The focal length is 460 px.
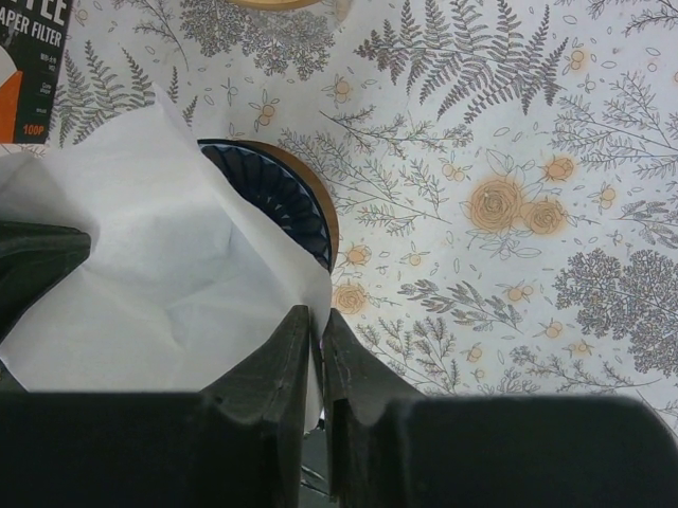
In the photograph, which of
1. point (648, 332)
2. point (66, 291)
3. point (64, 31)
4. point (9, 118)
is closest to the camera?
point (66, 291)

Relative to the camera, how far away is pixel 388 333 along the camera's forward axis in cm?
39.9

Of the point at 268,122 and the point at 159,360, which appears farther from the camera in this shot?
the point at 268,122

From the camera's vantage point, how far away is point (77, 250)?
138 mm

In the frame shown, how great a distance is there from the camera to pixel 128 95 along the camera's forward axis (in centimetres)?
36.0

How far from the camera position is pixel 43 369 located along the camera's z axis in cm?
15.0

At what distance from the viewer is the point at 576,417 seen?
33 mm

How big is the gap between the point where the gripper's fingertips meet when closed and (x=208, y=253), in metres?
0.04

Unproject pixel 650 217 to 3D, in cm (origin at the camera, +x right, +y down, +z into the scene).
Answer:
(24.9, -2.9, 37.7)

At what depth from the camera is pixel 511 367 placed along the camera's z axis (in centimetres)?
40.4

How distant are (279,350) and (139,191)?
7.7 centimetres

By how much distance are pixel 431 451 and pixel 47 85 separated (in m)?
0.42

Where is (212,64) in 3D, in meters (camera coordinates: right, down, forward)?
(-0.100, -0.149, 0.355)

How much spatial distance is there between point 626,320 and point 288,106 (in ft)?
1.09

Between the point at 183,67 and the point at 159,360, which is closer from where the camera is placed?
the point at 159,360

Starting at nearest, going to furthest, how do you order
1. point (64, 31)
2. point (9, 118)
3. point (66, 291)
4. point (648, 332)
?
point (66, 291) → point (9, 118) → point (64, 31) → point (648, 332)

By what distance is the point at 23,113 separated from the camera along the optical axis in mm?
328

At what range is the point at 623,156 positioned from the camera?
1.205 feet

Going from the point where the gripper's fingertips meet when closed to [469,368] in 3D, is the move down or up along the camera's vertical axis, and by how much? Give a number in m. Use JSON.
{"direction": "down", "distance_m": 0.080}

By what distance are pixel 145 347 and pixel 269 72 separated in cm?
26.3

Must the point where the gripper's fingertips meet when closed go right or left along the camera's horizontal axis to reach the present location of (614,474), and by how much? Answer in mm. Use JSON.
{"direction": "right", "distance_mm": 26}

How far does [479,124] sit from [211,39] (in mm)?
219

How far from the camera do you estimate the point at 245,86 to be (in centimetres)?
35.8

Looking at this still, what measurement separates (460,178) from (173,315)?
0.27 metres

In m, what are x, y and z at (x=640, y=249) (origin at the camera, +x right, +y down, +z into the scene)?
(0.245, -0.004, 0.382)

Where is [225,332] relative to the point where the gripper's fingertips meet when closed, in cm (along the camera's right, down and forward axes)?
(-3.2, 0.8, 1.0)

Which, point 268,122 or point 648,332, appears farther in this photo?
point 648,332
